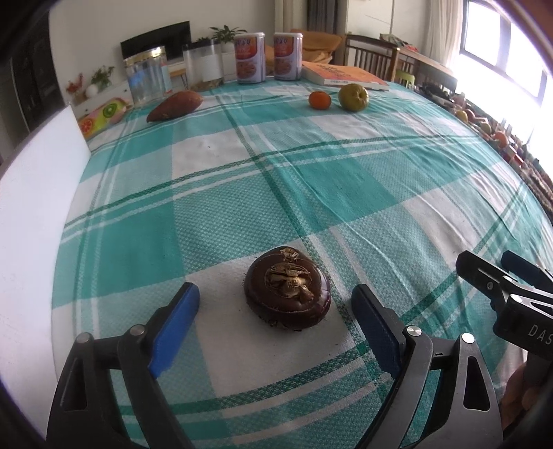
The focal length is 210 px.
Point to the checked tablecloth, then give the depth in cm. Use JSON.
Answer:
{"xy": [311, 180], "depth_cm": 17.5}

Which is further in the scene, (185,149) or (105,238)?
(185,149)

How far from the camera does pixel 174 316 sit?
0.080 metres

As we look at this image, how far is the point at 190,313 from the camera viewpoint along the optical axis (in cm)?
9.7

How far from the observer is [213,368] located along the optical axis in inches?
3.51

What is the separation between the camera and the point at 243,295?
115 millimetres

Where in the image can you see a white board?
[35, 193]

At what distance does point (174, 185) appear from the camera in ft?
0.568

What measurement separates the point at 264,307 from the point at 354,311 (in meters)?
0.050

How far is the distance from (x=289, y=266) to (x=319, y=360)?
52 mm

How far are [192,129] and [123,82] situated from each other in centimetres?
263.2

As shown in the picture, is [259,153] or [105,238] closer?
[105,238]

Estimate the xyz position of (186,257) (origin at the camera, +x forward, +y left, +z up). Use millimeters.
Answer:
(130, 56, -19)

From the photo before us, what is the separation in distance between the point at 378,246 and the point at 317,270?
0.195 ft

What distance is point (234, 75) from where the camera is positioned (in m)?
0.390

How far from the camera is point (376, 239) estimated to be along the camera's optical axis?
138mm

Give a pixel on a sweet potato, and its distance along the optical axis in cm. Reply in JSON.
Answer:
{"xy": [175, 105], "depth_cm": 25.8}

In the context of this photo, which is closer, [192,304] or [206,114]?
[192,304]

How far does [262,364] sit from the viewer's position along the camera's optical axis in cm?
9.1

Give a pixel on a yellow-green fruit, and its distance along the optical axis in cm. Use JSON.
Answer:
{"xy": [353, 97], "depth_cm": 26.0}

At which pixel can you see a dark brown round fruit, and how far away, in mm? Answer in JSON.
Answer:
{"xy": [287, 292], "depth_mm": 95}

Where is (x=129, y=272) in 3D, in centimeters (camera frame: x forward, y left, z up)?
(12.1, 10.0, -3.0)

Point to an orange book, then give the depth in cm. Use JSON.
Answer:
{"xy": [344, 74], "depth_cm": 38.8}
